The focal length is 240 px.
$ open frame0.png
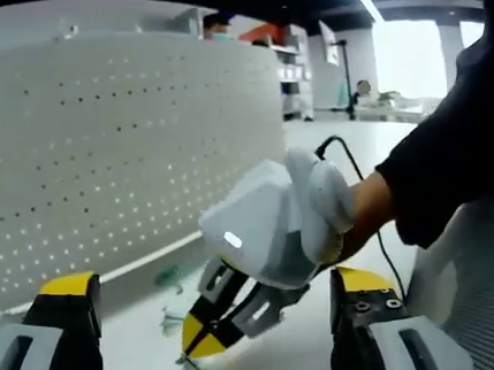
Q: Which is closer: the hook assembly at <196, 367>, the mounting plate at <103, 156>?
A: the hook assembly
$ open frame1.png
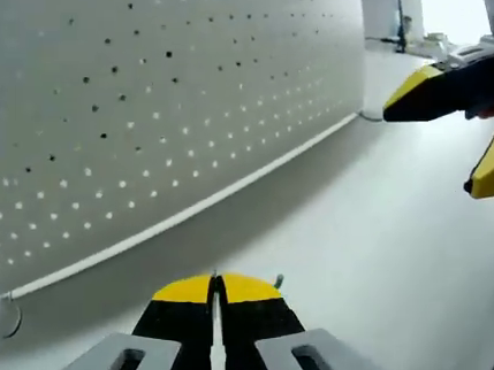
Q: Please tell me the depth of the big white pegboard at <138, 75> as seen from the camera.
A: 177 mm
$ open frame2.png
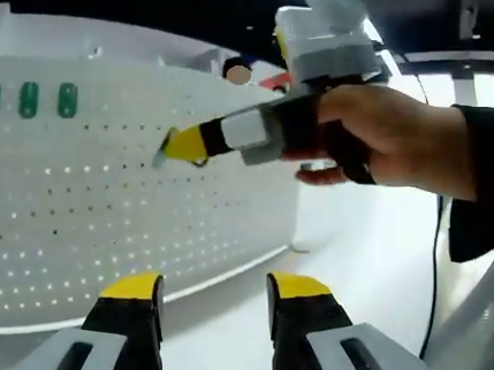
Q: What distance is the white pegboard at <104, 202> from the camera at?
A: 273 mm
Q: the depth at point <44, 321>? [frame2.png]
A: 213 mm
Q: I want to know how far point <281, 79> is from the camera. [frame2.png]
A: 4200 mm
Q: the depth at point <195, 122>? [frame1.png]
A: 235 mm
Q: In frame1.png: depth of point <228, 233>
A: 256 mm
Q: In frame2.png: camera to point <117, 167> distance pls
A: 282 mm
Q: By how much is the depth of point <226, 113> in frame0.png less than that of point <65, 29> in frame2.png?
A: 1233 mm
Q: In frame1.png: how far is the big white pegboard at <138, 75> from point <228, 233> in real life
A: 179 mm
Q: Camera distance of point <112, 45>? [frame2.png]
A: 2127 mm
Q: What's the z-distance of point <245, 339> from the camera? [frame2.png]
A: 290 mm
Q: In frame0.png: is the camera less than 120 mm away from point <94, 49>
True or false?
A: false
